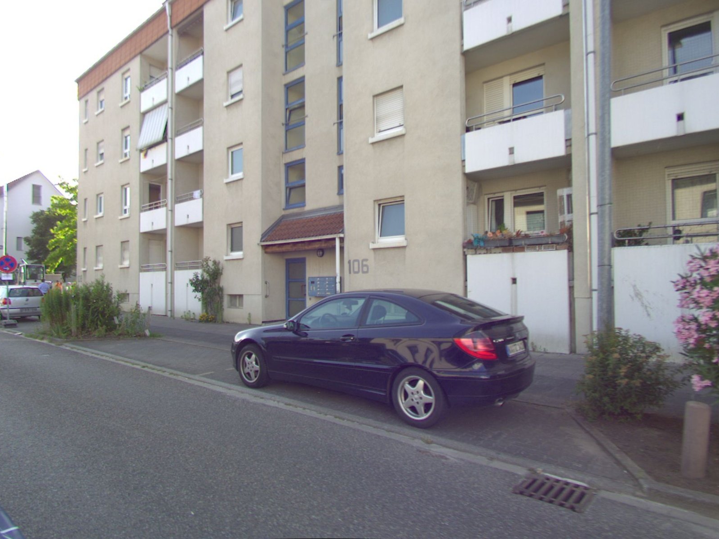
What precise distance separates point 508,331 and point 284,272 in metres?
11.6

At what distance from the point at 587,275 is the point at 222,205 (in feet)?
39.8

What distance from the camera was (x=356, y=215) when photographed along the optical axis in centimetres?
1229

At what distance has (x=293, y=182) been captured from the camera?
16.2 metres

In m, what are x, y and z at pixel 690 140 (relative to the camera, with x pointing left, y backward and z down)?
(-5.90, -8.46, -2.24)

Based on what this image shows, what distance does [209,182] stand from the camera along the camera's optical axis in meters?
16.7

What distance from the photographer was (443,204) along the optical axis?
35.0 ft

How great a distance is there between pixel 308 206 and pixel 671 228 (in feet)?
32.3

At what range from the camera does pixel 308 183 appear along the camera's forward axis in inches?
584

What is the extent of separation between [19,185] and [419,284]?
53.7m

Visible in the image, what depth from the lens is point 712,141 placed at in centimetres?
847

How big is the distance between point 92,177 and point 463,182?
2213 cm

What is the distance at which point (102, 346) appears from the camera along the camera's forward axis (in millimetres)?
11027

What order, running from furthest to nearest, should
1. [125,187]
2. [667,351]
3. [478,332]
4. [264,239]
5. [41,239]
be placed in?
[41,239]
[125,187]
[264,239]
[667,351]
[478,332]

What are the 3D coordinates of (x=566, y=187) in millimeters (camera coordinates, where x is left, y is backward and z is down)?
(-4555, -10249, -1777)

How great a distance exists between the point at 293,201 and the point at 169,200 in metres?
6.05

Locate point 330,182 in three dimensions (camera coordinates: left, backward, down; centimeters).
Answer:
(93, -1420, -268)

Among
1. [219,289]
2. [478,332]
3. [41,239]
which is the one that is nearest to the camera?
[478,332]

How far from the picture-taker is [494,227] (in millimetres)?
11626

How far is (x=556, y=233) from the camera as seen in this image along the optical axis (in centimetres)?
1030

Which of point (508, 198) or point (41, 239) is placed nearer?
point (508, 198)

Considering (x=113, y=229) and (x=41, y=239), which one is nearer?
(x=113, y=229)

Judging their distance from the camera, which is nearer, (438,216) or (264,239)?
(438,216)
